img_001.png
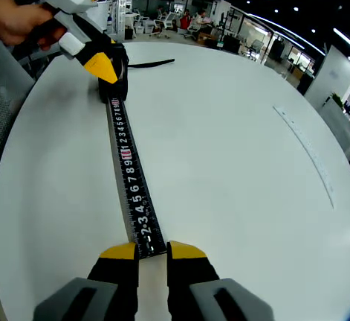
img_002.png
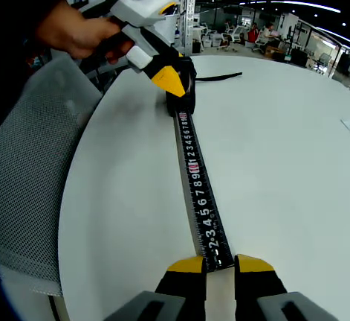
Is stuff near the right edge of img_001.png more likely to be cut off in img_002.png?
yes
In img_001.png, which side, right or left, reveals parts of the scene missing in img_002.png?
right
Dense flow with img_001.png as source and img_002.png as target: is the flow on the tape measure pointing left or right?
right
